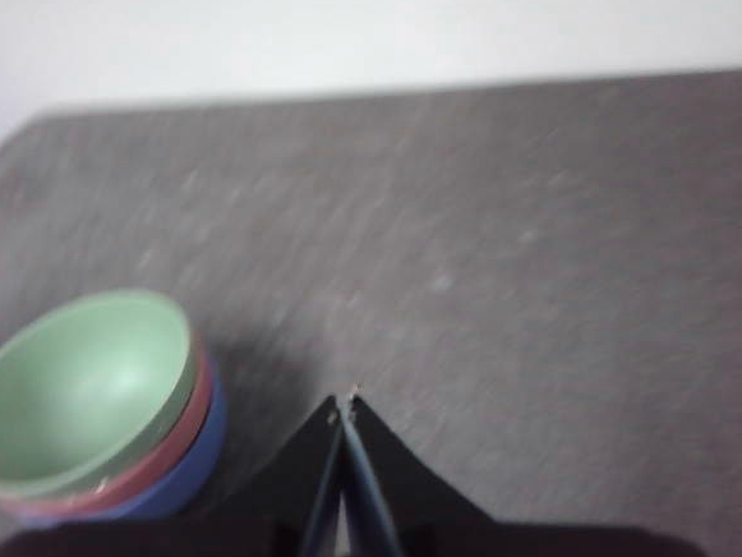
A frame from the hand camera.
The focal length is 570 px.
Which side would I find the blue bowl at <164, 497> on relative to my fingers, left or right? left
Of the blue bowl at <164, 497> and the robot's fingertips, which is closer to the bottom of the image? the blue bowl at <164, 497>
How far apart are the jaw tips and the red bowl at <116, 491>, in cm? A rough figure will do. 23
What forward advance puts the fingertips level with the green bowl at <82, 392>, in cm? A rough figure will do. 26
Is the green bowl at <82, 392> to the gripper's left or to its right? left
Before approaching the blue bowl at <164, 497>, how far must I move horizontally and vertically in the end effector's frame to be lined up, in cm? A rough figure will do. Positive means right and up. (-11, -16)
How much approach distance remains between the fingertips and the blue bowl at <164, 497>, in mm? 160
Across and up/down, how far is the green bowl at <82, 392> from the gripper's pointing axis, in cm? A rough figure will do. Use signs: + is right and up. (-19, -15)
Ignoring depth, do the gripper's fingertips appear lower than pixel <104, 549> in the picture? no
